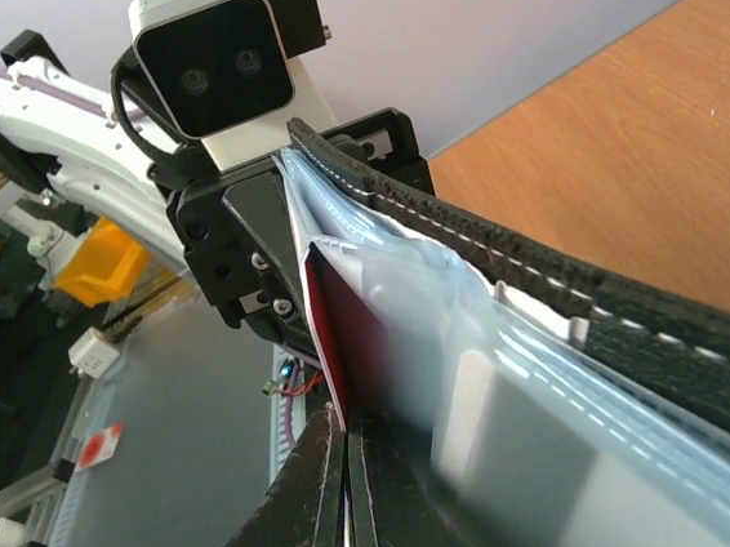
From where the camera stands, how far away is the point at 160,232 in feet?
1.46

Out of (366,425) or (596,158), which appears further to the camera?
(596,158)

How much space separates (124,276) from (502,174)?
25.15 inches

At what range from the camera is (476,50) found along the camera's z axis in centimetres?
67.9

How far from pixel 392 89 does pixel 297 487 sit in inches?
27.35

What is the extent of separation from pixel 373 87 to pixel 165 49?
23.22 inches

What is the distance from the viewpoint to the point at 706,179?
43.7cm

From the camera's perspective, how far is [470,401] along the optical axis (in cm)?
8.0

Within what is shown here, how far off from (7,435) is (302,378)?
3.43 meters

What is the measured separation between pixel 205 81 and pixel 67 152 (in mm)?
286

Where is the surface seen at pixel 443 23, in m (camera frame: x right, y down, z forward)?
(0.101, -0.325, 0.652)

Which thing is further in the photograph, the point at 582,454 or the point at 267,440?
the point at 267,440

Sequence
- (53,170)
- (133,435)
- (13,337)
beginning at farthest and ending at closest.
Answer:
1. (13,337)
2. (133,435)
3. (53,170)

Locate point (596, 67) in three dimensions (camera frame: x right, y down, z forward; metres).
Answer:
(0.280, -0.249, 0.614)

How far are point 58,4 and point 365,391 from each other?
0.69 meters

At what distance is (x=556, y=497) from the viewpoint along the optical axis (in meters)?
0.07

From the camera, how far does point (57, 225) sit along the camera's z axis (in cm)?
130.7

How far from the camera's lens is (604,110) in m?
0.56

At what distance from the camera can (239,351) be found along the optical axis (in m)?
0.67

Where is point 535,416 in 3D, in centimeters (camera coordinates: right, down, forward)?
(2.3, 1.9, 7.0)

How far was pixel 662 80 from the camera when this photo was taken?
1.770 feet

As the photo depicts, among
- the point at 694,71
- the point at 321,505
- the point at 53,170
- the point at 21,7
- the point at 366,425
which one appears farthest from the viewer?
the point at 21,7

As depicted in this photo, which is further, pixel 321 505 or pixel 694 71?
pixel 694 71
